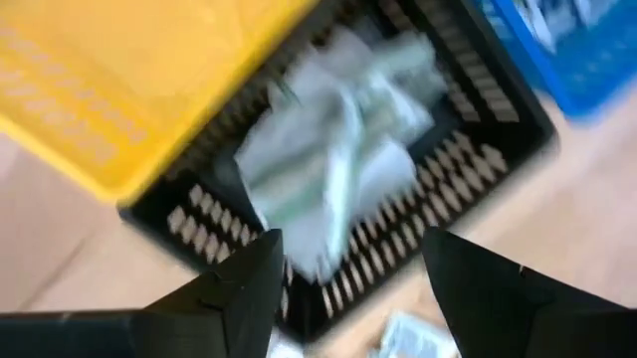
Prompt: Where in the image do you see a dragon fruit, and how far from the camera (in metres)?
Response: I can't see the dragon fruit here.

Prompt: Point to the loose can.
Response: There isn't a loose can in this view.

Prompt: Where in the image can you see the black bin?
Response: (468, 149)

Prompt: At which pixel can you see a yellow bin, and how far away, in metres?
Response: (129, 81), 0.15 m

